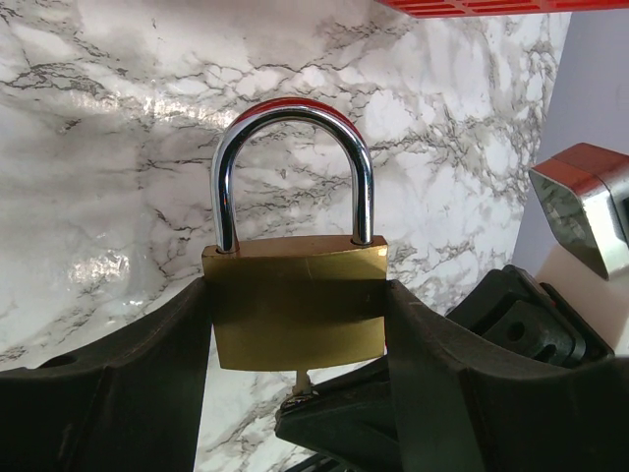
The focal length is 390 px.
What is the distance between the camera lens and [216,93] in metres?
0.229

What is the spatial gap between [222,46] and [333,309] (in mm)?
173

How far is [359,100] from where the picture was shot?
310 mm

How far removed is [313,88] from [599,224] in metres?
0.205

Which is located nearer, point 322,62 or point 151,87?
point 151,87

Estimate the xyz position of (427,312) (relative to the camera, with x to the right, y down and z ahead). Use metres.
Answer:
(0.031, 0.020, 0.108)

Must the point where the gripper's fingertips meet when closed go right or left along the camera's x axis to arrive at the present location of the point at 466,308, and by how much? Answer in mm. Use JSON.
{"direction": "right", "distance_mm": 72}

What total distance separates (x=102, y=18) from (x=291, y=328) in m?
0.172

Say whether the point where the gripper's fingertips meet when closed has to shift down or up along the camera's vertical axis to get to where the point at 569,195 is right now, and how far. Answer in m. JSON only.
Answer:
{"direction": "up", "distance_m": 0.035}

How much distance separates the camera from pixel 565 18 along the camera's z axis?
0.549 metres

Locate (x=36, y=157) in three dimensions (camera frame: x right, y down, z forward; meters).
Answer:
(-0.131, -0.039, 0.178)

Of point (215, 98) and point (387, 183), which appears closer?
point (215, 98)

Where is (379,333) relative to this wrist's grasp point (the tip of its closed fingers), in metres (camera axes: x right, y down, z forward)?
(0.031, 0.018, 0.002)

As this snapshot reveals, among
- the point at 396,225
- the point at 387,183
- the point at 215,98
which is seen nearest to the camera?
the point at 215,98

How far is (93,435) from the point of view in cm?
6.5

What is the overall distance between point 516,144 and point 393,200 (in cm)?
28.0

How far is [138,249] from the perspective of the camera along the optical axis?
0.219 metres

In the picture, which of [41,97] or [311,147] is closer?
[41,97]

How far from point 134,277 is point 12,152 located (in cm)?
8.5

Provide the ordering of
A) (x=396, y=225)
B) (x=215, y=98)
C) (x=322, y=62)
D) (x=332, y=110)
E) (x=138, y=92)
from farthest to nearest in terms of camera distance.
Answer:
1. (x=396, y=225)
2. (x=322, y=62)
3. (x=215, y=98)
4. (x=138, y=92)
5. (x=332, y=110)

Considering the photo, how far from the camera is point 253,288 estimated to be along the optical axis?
13.5 cm

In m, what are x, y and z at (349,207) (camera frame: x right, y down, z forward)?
(0.028, -0.028, 0.333)

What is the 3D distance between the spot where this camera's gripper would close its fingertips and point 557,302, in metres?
0.106

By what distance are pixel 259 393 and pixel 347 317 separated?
20.3 cm

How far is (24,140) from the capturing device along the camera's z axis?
6.81 inches

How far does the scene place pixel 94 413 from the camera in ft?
0.213

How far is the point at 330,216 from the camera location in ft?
1.048
